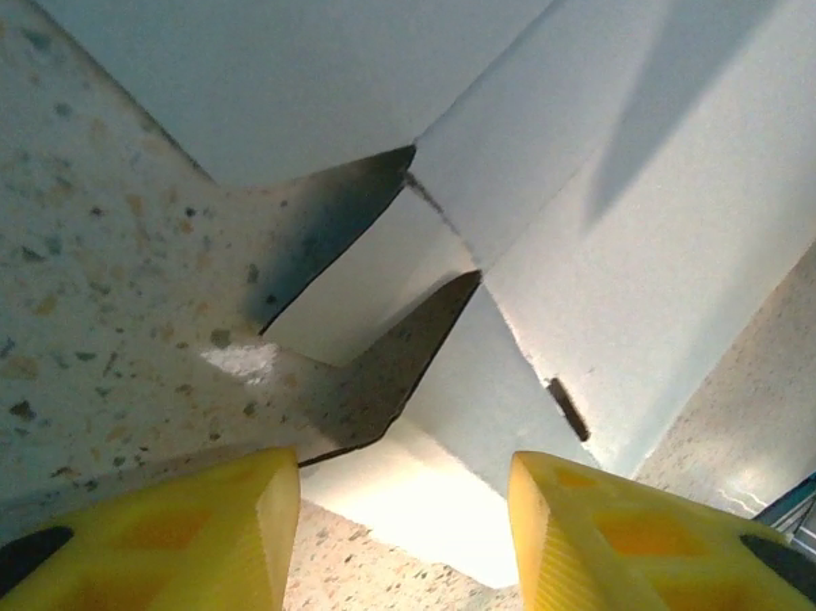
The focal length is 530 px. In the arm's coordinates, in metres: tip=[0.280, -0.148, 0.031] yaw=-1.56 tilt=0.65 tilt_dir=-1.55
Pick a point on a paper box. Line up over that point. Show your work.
Paper box: at (667, 245)
Spot straight below the gripper: (342, 415)
Error right in the image ~ 0.111 m
Error up in the image ~ 0.012 m
Image right, in the arm's axes = (cos(yaw), sin(yaw)) = (cos(-1.56), sin(-1.56)) = (0.011, -1.000)
Image up, in the arm's axes = (-sin(yaw), cos(yaw)) = (1.000, 0.011)
Move = error right * image right + error up * image up = 0.111 * (0.011, -1.000) + 0.012 * (1.000, 0.011) = (0.013, -0.111) m
Goal = tip + move = (0.280, -0.148) + (0.013, -0.111) = (0.293, -0.259) m
Distance to move = sqrt(0.013**2 + (-0.111)**2) = 0.112 m
Lined up before moving (within 0.02 m)? 0.112 >= 0.02, so no
